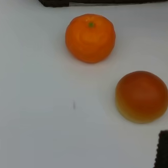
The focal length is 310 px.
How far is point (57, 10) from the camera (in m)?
0.50
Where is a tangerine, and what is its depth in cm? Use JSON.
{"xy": [90, 37], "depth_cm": 41.2}
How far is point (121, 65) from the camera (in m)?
0.43
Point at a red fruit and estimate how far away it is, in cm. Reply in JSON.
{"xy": [142, 97], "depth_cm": 35.5}
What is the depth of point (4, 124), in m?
0.38
